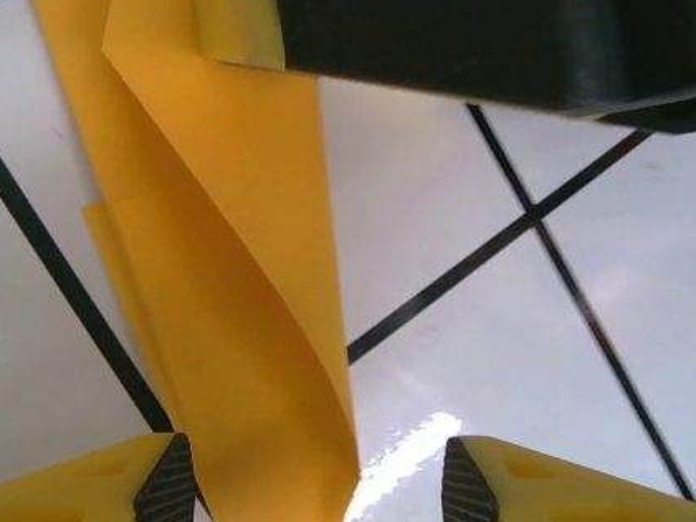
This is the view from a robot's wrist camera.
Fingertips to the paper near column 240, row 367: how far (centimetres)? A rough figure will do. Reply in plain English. I estimate 4 centimeters.
